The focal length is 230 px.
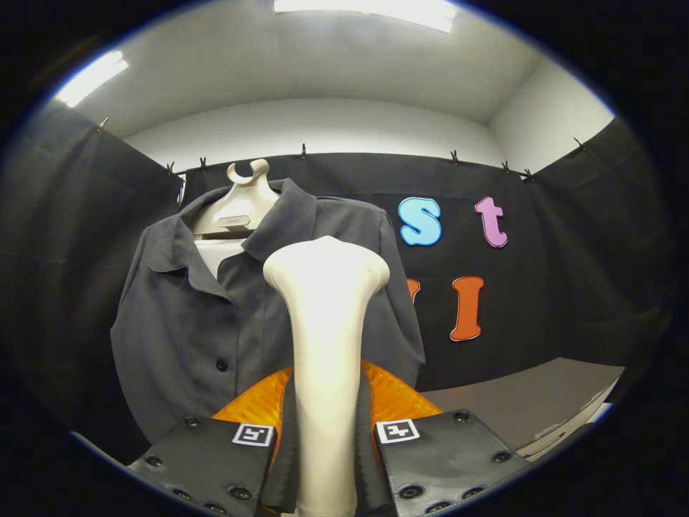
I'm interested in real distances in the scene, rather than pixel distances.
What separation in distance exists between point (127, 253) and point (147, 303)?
0.829m

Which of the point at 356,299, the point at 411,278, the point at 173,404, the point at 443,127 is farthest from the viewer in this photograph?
the point at 443,127

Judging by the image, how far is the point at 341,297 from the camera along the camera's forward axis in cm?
13.2

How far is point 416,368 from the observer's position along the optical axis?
24.2 centimetres

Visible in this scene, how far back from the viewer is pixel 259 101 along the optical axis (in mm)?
1560

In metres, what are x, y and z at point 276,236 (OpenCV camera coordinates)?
(-0.081, -0.031, 0.273)

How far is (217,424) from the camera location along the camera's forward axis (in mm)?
55

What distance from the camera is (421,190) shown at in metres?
1.082

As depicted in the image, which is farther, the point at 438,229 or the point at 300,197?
the point at 438,229

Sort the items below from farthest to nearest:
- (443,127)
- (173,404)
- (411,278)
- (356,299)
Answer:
(443,127)
(411,278)
(173,404)
(356,299)

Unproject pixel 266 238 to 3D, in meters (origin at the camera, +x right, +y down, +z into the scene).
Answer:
(-0.092, -0.027, 0.267)

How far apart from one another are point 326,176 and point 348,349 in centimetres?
113.5

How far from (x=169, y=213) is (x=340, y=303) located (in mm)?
1417

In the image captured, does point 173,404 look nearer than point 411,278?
Yes

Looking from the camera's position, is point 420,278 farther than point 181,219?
Yes

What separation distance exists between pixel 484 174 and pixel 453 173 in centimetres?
23.2

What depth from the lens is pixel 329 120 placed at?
1.483 meters

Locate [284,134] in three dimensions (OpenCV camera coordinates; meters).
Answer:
(-0.403, -1.014, 1.413)

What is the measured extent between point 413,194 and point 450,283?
1.668 feet

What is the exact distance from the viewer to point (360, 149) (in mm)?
1400

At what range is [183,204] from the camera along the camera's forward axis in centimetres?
113.6

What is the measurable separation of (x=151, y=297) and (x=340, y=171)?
107.9 cm

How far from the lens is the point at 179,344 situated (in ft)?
0.748
